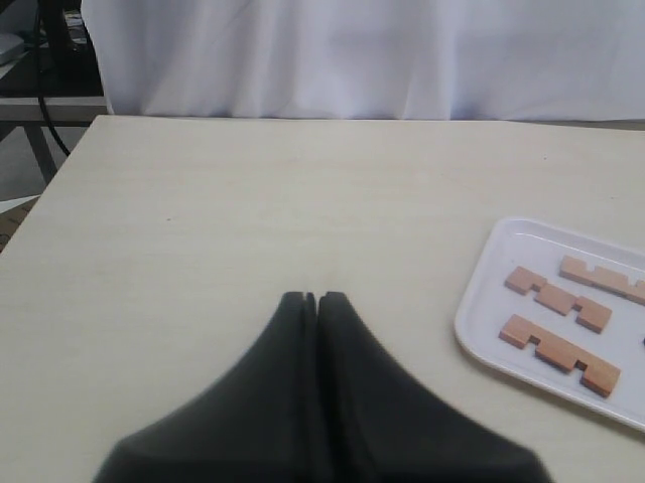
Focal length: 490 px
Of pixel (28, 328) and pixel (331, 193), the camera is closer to pixel (28, 328).
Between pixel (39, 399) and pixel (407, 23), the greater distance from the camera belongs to pixel (407, 23).
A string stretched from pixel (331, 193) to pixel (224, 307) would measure 19 centimetres.
